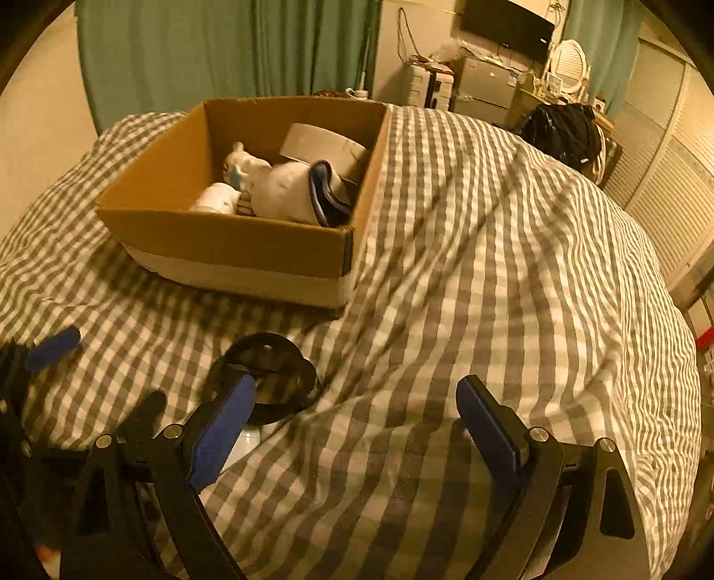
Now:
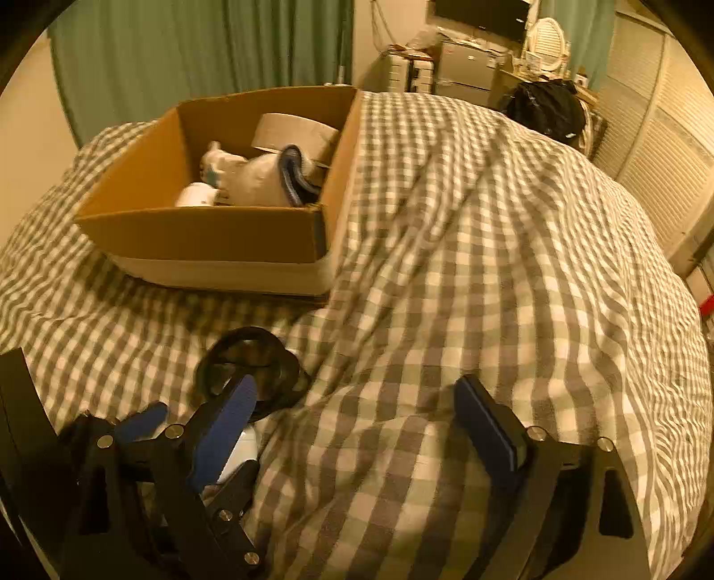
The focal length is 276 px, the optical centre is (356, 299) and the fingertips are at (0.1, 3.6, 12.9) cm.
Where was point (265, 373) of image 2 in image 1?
[276, 378]
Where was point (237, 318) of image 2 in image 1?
[251, 321]
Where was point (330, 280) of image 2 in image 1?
[348, 295]
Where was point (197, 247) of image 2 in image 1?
[220, 252]
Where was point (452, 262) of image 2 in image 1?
[467, 290]
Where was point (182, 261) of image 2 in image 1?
[202, 263]
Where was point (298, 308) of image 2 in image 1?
[313, 317]
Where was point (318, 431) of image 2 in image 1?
[330, 435]
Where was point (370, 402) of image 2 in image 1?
[381, 409]
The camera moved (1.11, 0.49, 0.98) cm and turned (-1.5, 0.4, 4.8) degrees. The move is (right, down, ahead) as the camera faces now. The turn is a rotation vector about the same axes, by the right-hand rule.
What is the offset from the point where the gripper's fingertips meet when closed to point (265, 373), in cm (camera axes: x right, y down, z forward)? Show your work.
Same point in image 1: (276, 378)
Lens distortion: too large to triangulate
Depth ≈ 19.4 cm
Right of the camera ≈ -6.9 cm
Down from the camera ≈ 5.5 cm
Offset = (right, down, depth) - fingertips = (-6.9, 5.5, 19.4) - (0.1, 3.6, 12.9) = (-7.0, 1.9, 6.5) cm
Is that point where the fingertips would close? no
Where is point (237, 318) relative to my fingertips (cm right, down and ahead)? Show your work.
Same point in image 1: (251, 321)
Lens distortion: too large to triangulate
Depth ≈ 21.5 cm
Right of the camera ≈ -10.0 cm
Down from the camera ≈ 1.6 cm
Offset = (right, down, depth) - fingertips = (-10.0, 1.6, 21.5) - (0.1, 3.6, 12.9) = (-10.1, -2.0, 8.6) cm
Is that point where the fingertips would close? no
